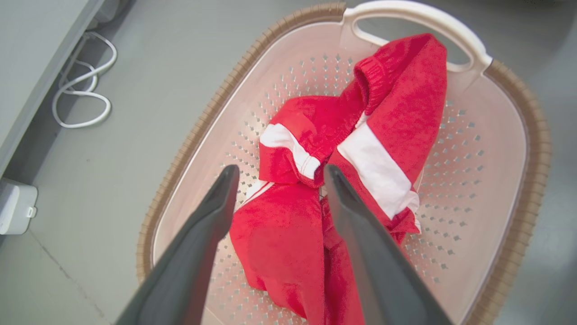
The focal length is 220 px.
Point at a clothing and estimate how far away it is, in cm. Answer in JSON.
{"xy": [383, 118], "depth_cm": 18.5}
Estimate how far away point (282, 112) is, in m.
0.26
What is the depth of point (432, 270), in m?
0.18
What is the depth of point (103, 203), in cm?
37.5
